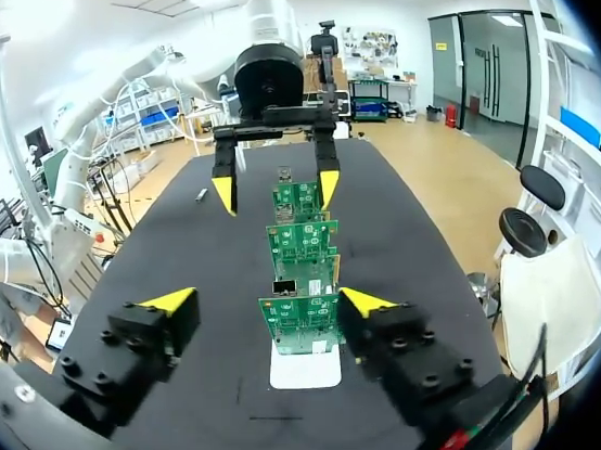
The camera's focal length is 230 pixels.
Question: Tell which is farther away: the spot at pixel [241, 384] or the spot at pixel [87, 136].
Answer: the spot at pixel [87, 136]

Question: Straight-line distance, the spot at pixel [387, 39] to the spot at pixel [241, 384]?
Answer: 4895 millimetres

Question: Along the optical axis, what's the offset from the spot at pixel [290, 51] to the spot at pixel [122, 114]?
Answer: 3220 millimetres

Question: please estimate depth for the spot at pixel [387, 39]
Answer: 3003 millimetres

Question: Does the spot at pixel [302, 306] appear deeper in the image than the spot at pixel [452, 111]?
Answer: no

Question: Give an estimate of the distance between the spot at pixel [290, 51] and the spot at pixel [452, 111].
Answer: 4536 millimetres

